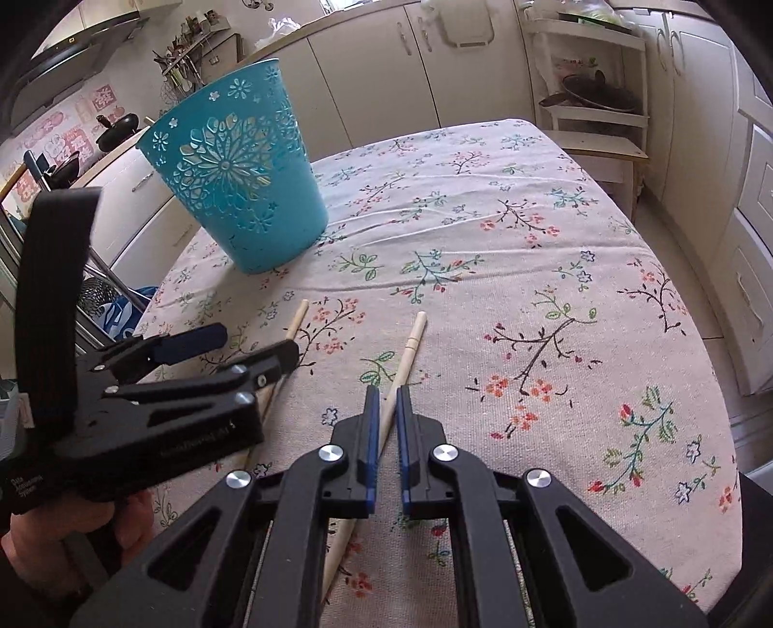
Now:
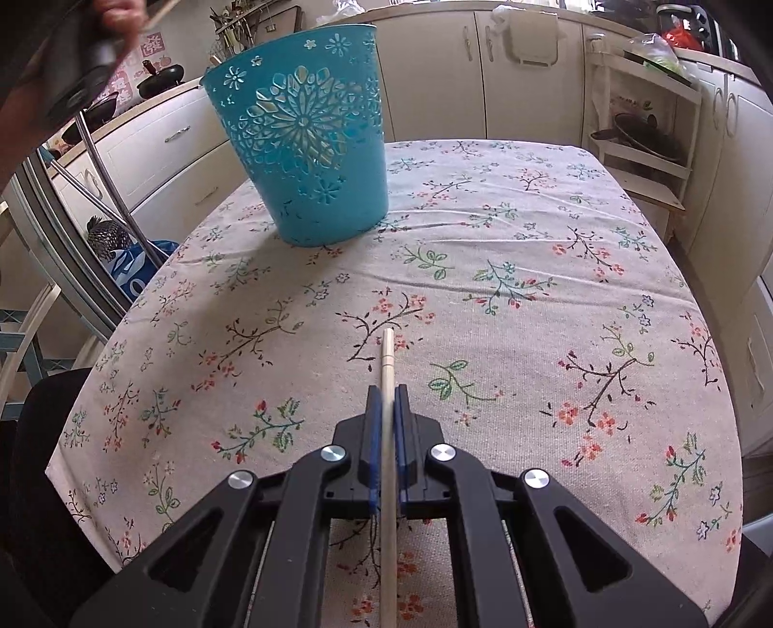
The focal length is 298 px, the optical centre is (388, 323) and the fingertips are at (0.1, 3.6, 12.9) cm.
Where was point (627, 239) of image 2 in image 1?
[563, 198]
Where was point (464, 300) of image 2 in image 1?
[391, 294]
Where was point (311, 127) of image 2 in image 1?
[234, 168]
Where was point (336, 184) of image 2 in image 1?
[269, 212]
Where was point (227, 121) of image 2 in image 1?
[165, 178]
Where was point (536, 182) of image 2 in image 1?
[469, 163]
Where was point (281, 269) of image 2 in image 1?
[240, 298]
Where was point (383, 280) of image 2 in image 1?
[322, 291]
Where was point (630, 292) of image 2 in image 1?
[567, 251]
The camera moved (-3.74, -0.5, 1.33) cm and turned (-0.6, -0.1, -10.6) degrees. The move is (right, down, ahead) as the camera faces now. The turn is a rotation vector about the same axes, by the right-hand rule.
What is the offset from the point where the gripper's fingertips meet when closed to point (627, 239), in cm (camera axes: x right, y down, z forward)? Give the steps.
Match in image 1: (563, 198)
Lens distortion: too large to triangulate
Depth: about 17.1 cm
Right of the camera: about 18.8 cm
Down from the camera: about -6.6 cm
Offset = (right, down, depth) - fingertips = (18.8, -6.6, 17.1) - (0.1, 3.6, 12.9) = (18.7, -10.2, 4.2) cm
If I closed now, would that point be between the fingertips? no
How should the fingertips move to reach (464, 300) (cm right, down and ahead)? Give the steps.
Match in image 1: (391, 294)
Lens distortion: small
Without the rotation = (391, 294) rotated by (0.6, 0.1, 10.6) degrees = (397, 292)
Disparity in x = 397 - 464 = -67 px
Pixels from centre = 397 - 388 = 9 px
Depth = (focal length * move right - pixels from centre * move ahead) / disparity = (298 * (-3.74) - 9 * 1.33) / (-67) = (-1114.52 - 11.97) / (-67) = -1126.49 / (-67) = 16.8 cm
Right of the camera = (x - centre x) * depth / focal length = (464 - 388) * 16.8 / 298 = 4.3 cm
Down from the camera = (y - centre y) * depth / focal length = (300 - 323) * 16.8 / 298 = -1.3 cm
Offset = (right, down, depth) - fingertips = (4.3, -1.3, 16.8) - (0.1, 3.6, 12.9) = (4.2, -4.9, 3.9) cm
If I closed now, would that point be between the fingertips? no
